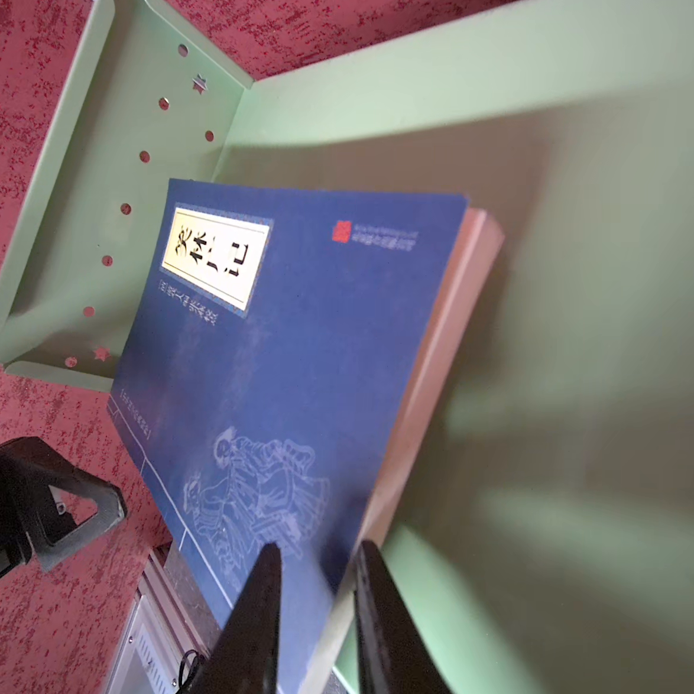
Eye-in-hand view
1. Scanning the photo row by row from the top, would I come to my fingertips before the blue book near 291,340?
No.
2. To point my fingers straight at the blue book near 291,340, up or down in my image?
In image space, the end effector points at the blue book near 291,340 after moving up.
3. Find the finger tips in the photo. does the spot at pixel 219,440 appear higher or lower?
The spot at pixel 219,440 is higher in the photo.
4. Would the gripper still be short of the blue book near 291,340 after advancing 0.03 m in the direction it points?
yes
